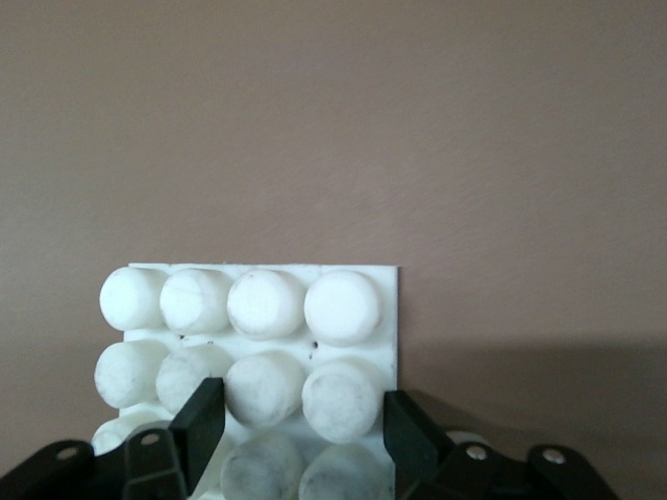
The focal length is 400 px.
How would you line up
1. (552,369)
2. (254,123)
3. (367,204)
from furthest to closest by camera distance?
(254,123)
(367,204)
(552,369)

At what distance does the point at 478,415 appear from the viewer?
14.6 cm

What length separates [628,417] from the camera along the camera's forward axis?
0.132 m

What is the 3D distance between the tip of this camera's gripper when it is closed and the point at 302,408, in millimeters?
17

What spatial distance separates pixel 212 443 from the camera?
0.454 feet

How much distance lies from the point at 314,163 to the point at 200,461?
12.2 centimetres

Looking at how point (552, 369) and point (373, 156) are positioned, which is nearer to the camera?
point (552, 369)

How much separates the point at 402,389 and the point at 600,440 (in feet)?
0.221

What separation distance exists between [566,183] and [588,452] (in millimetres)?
93

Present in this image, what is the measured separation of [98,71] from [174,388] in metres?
0.186

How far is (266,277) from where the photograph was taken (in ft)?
0.487

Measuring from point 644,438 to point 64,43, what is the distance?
33.8cm

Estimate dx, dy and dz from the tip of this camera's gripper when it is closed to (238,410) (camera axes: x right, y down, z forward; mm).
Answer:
(-25, -1, -17)

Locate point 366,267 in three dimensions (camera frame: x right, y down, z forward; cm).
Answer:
(1.1, 0.6, 15.4)

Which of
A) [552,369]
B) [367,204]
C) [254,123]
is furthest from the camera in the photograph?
[254,123]

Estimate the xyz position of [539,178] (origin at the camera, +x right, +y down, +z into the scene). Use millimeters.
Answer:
(75, -27, 147)

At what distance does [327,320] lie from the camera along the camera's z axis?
143 mm

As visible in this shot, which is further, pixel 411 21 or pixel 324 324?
pixel 411 21

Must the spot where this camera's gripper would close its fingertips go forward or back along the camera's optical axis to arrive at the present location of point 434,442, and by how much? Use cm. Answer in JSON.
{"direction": "back", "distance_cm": 5.4}

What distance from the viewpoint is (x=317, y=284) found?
14.5cm

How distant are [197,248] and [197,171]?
0.125 ft

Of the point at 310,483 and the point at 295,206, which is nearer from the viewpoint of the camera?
the point at 310,483

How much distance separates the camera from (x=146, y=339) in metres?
0.174

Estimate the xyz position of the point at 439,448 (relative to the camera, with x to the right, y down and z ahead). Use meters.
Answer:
(0.028, 0.053, 0.108)

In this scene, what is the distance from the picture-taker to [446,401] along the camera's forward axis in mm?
150

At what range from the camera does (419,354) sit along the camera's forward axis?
6.08 inches

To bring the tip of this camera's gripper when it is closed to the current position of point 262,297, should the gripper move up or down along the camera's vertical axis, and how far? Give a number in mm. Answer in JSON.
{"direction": "up", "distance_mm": 43}
